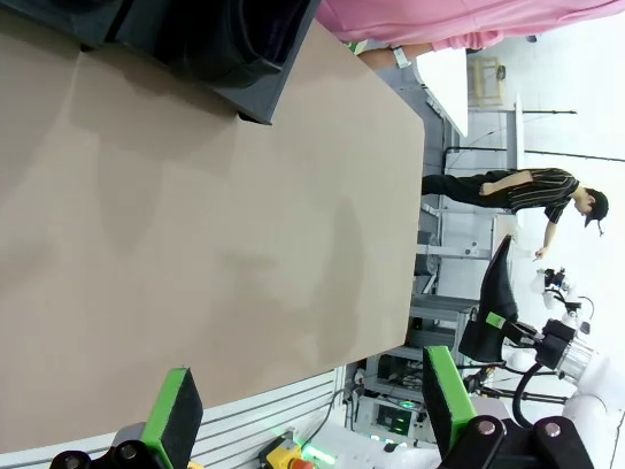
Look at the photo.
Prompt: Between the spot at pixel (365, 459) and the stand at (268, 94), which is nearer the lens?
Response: the stand at (268, 94)

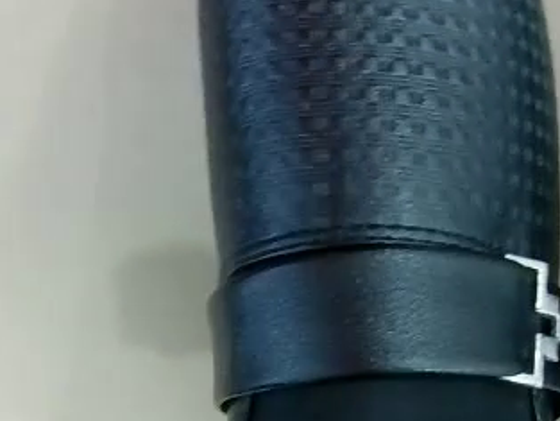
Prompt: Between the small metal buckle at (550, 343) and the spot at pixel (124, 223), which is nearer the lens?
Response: the small metal buckle at (550, 343)

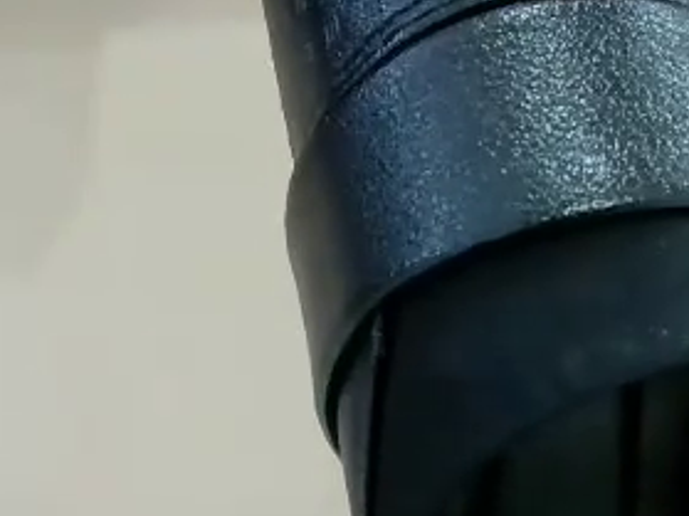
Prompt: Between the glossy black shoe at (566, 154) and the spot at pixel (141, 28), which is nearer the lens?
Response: the glossy black shoe at (566, 154)

